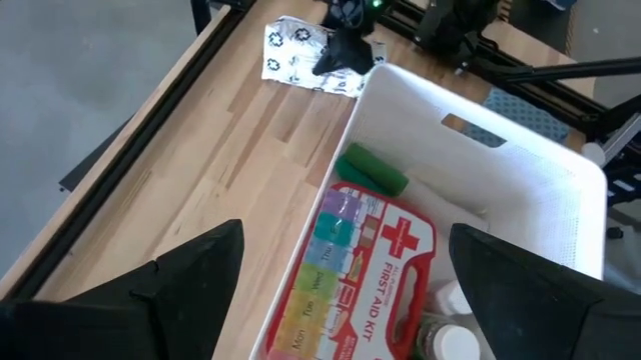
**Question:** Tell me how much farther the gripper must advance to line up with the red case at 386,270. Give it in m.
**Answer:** 0.256 meters.

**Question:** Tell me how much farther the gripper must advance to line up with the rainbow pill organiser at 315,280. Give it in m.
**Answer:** 0.215 meters.

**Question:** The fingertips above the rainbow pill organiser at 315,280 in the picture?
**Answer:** Yes.

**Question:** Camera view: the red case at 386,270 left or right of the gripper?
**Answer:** Right.

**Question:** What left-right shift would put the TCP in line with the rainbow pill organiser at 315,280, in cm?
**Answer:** 1.9 centimeters left.

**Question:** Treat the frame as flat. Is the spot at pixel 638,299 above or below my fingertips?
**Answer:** Below.

